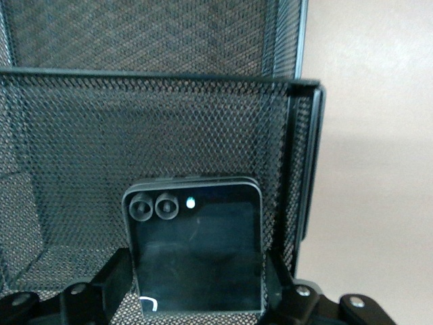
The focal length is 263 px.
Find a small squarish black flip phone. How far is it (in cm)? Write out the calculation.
Pixel: (195, 251)
Endpoints: (130, 248), (260, 245)
Size in pixels = √((260 − 130)² + (248 − 245)²) = 130 px
Physical size ≈ 7.0 cm
Depth = focal length × physical size ÷ size in pixels = 263 × 7.0 ÷ 130 = 14.2 cm
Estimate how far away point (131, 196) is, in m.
0.14
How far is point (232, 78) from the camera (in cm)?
11.9
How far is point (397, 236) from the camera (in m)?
0.30
